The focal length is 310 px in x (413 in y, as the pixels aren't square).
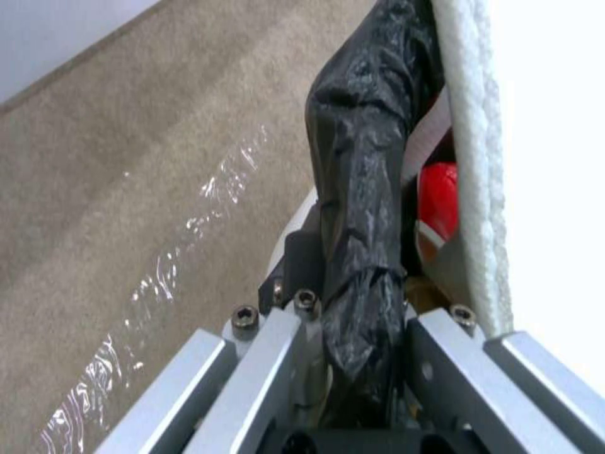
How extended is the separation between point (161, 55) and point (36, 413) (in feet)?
1.29

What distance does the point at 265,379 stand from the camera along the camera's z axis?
0.07 m

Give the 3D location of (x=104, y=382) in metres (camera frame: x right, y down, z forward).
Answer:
(-0.218, 0.130, 0.339)

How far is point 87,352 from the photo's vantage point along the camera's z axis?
13.49 inches

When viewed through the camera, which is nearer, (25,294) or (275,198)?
(25,294)

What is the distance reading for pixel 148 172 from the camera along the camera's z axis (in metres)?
0.43

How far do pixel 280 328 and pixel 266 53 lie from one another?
542mm

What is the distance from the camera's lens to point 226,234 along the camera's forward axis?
434 mm

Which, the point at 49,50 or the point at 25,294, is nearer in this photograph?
the point at 25,294

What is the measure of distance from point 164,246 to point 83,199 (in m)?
0.11

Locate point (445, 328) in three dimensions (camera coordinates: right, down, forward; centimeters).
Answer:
(3.9, 2.1, 8.2)

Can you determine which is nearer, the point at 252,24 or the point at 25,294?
the point at 25,294

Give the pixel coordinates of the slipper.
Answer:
[472,127]

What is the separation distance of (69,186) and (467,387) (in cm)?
46.4

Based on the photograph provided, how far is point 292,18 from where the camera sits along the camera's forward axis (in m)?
0.60

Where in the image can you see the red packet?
[438,202]

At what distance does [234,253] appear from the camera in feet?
1.41

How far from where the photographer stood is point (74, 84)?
0.43m

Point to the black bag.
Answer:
(359, 190)

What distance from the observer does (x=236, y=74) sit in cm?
52.3
